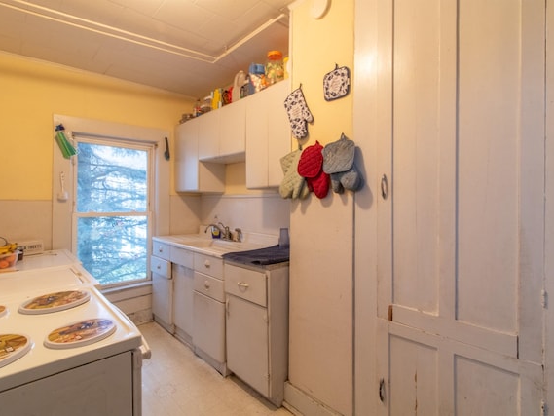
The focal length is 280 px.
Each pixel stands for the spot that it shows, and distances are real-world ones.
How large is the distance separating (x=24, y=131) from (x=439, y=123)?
3.14 meters

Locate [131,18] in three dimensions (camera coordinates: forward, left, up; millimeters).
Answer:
(1916, 994, 1298)

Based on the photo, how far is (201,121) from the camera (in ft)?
9.25

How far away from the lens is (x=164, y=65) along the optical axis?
8.52 ft

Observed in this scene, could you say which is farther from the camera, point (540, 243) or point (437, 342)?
point (437, 342)

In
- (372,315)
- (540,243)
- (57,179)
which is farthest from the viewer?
(57,179)

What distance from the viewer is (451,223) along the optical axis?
113 cm

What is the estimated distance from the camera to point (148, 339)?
2.68 m

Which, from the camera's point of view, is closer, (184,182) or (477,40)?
(477,40)

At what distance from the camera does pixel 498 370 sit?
105 cm

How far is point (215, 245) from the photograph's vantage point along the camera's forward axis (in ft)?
9.32

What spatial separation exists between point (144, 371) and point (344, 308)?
169 cm

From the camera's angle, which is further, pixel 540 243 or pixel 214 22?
pixel 214 22

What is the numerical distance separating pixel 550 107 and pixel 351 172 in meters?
0.71

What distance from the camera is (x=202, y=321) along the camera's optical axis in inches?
89.9

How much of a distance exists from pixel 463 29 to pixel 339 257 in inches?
43.2

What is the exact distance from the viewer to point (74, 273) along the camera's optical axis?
5.77 feet

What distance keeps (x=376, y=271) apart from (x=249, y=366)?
113cm

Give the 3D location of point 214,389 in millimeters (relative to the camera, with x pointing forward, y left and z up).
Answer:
(1995, 442, -1278)

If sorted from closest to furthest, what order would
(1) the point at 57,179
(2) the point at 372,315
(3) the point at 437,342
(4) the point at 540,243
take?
(4) the point at 540,243 < (3) the point at 437,342 < (2) the point at 372,315 < (1) the point at 57,179

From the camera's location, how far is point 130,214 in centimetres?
304

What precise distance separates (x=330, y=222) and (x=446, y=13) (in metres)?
1.02

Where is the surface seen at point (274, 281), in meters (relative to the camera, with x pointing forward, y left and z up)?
(1.79, 0.02, -0.46)
